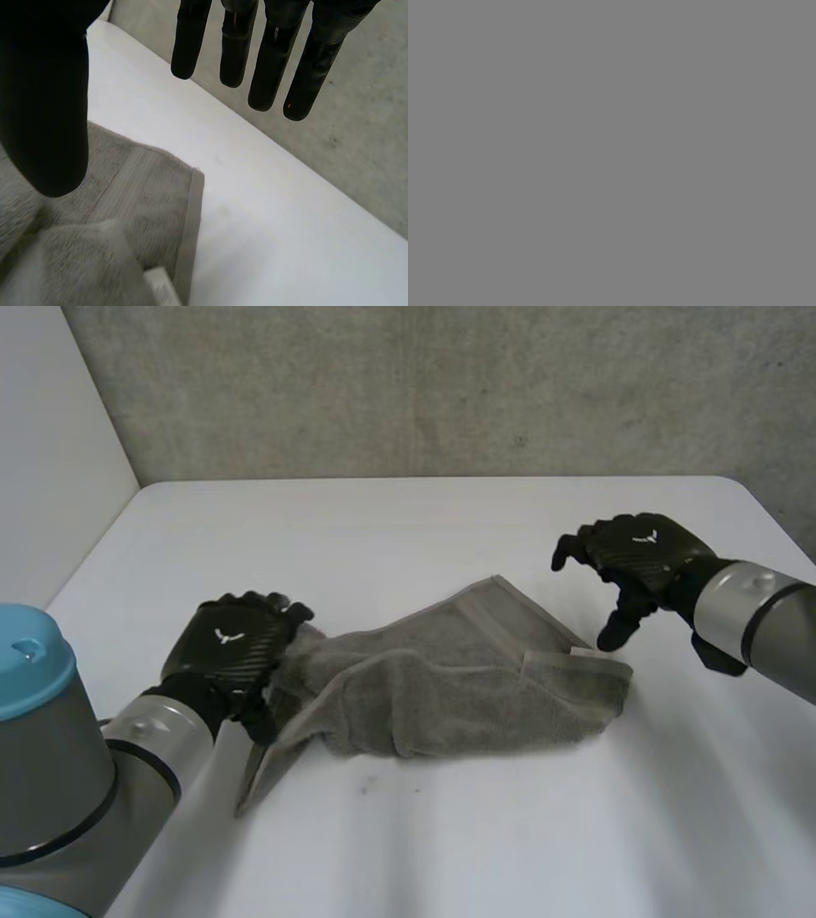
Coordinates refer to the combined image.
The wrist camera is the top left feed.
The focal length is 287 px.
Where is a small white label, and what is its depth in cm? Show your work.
Position in the image: (165, 294)
Opposite edges: (155, 302), (175, 292)
Size in pixels = sqrt((175 - 155)**2 + (302 - 292)**2) = 22 px
Real size ~ 1.7 cm
Distance = focal length * real size / size in pixels = 287 * 1.7 / 22 = 22.2 cm
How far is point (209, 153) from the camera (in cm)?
46.9
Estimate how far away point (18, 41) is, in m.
0.064
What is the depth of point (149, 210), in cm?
29.8
